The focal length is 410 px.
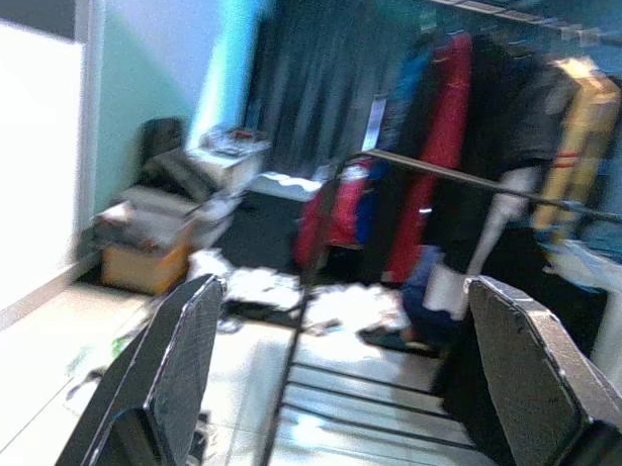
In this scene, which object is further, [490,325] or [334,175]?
[334,175]

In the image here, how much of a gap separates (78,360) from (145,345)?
1244mm

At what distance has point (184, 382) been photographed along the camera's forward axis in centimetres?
8.1

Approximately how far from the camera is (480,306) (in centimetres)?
10.3

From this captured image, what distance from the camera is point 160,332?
0.258 feet

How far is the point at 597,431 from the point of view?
0.06m

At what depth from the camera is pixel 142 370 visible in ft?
0.23

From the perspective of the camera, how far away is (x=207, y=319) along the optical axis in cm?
9.7

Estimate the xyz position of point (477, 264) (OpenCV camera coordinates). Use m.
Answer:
(0.422, 0.079, 1.029)

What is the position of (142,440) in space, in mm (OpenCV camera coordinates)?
(-28, 34, 67)

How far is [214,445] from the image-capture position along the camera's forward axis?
1.01 meters

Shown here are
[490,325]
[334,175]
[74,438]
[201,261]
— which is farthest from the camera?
[201,261]

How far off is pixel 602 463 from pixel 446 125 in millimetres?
932

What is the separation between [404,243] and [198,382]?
0.95m

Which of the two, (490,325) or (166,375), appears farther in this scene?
(490,325)

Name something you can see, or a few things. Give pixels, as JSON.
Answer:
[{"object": "clothes rail", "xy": [475, 181]}]

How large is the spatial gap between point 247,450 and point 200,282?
107.0cm

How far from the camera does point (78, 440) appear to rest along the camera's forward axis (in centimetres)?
6.3
